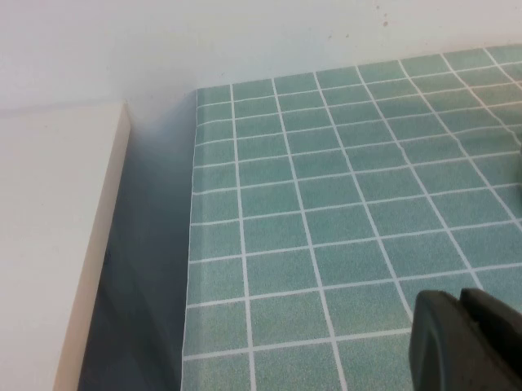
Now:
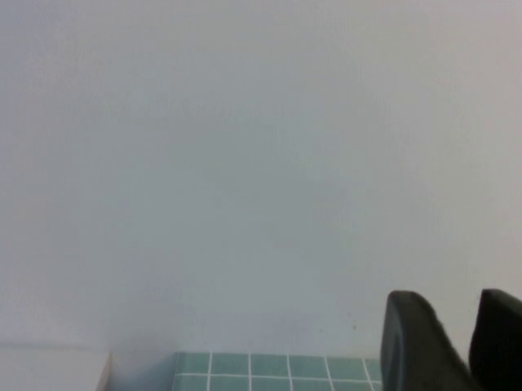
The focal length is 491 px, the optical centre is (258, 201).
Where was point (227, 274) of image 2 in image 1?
out of view
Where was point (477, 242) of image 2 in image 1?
out of view
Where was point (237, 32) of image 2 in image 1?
out of view
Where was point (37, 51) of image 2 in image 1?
out of view
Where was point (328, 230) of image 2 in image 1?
out of view
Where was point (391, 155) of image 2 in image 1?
out of view
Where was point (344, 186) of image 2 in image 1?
out of view
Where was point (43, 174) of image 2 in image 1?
out of view
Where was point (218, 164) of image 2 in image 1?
out of view
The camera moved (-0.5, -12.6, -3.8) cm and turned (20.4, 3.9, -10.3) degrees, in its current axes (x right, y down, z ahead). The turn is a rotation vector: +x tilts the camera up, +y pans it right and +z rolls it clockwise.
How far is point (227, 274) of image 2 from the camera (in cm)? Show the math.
In image 1: out of view, so can't triangulate
Depth: about 57.0 cm
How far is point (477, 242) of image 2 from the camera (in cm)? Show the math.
In image 1: out of view, so can't triangulate
Depth: about 58.0 cm
